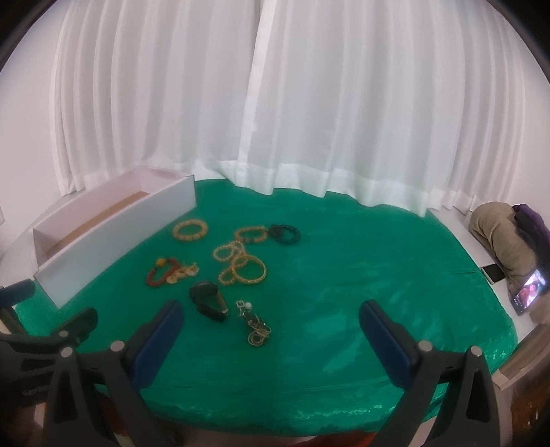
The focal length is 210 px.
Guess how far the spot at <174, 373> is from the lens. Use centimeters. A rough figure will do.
about 21 centimeters

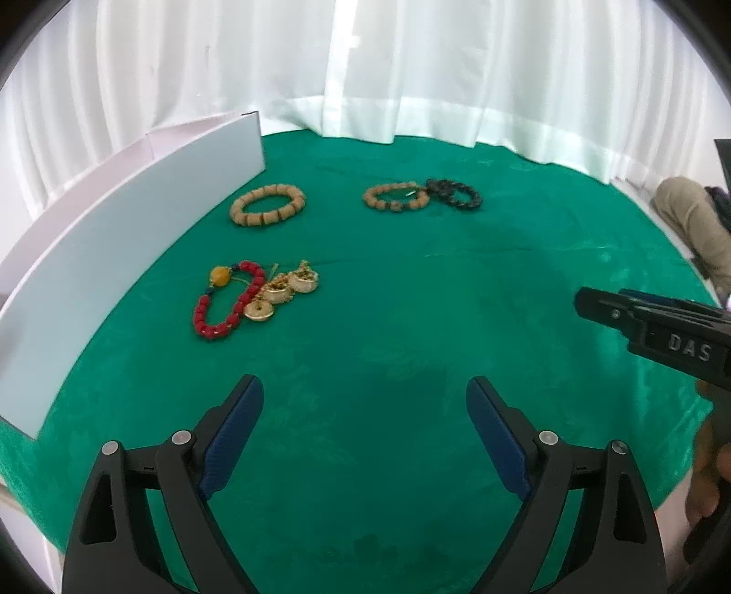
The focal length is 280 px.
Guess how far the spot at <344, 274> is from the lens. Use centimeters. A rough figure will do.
about 23 centimeters

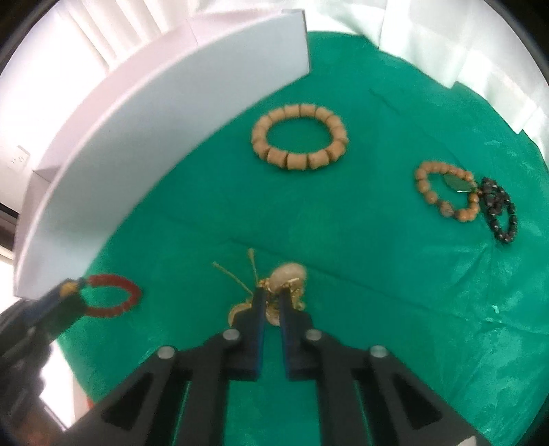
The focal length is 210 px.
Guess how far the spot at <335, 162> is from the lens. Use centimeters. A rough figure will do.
about 17 centimeters

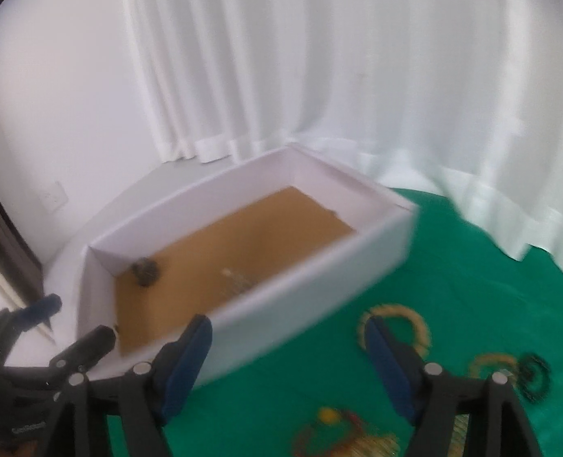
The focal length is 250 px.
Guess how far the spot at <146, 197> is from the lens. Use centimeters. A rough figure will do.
about 73 centimeters

